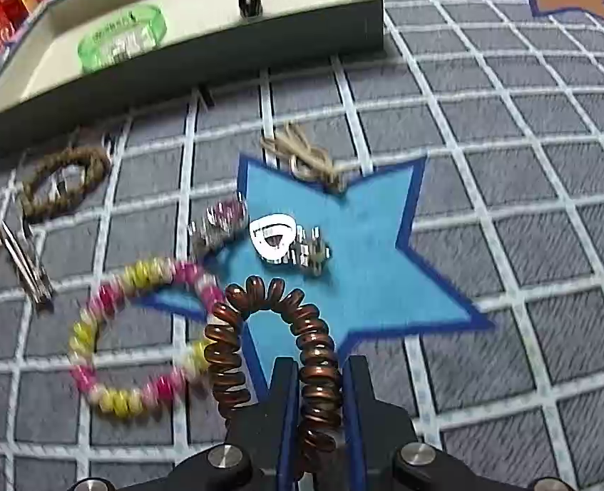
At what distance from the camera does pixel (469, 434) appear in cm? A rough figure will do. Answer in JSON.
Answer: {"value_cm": 13}
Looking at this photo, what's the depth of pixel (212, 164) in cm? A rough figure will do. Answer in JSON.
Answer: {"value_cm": 21}
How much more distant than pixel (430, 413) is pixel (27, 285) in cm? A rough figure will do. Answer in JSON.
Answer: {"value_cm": 5}
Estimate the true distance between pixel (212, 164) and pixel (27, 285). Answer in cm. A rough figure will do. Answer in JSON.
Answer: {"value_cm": 11}
